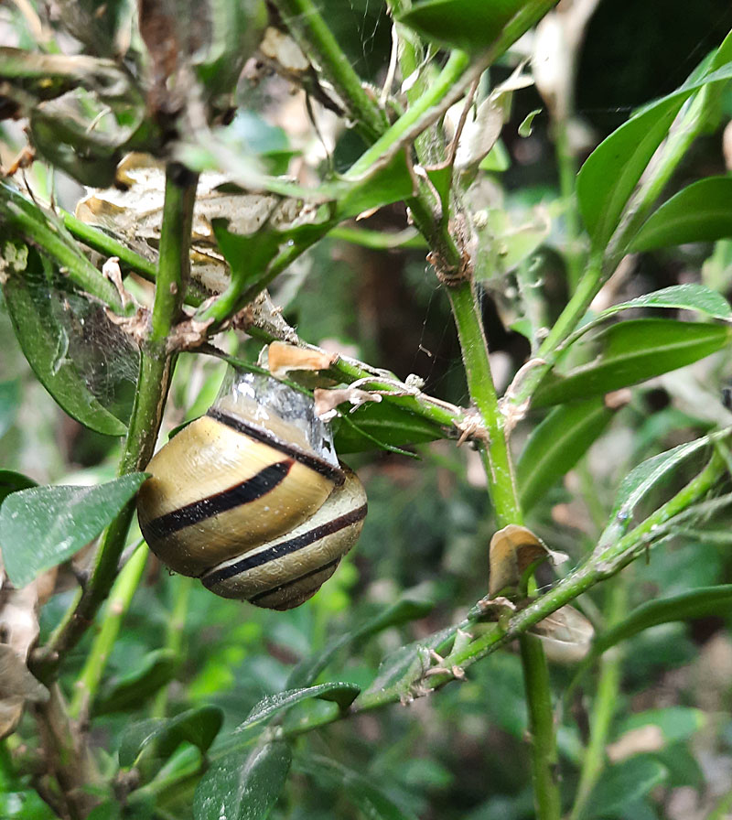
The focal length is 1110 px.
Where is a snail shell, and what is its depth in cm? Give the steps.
Pixel: (252, 497)
Opposite edges: (231, 371), (276, 609)
Span in the image = √((276 − 231)² + (609 − 371)²) = 242 px
Physical span ≈ 2.2 cm
Distance = focal length × physical span ÷ span in the image = 1110 × 2.2 ÷ 242 = 10.1 cm
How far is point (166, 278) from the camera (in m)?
0.08
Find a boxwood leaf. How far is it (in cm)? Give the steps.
Pixel: (621, 166)
Opposite edges: (585, 226), (672, 94)
Span in the image = √((672 − 585)² + (226 − 94)²) = 158 px
Physical span ≈ 1.5 cm
Distance = focal length × physical span ÷ span in the image = 1110 × 1.5 ÷ 158 = 10.5 cm
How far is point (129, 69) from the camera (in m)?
0.08
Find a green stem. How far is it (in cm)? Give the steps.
Pixel: (138, 416)
Opposite edges: (50, 680), (193, 178)
Span in the image = √((193 − 50)² + (680 − 178)²) = 522 px
Physical span ≈ 4.3 cm
Distance = focal length × physical span ÷ span in the image = 1110 × 4.3 ÷ 522 = 9.1 cm
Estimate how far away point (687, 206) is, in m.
0.11
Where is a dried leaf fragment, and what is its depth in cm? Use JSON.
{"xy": [515, 558], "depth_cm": 9.7}
